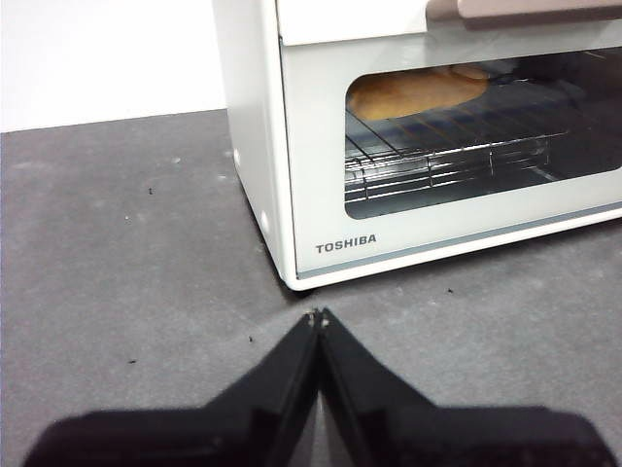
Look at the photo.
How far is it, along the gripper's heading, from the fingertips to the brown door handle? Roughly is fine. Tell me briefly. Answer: Looks like 12 centimeters.
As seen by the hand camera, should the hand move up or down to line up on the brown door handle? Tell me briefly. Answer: Shift up, then it points at the brown door handle.
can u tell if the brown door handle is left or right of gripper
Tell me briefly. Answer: That's right.
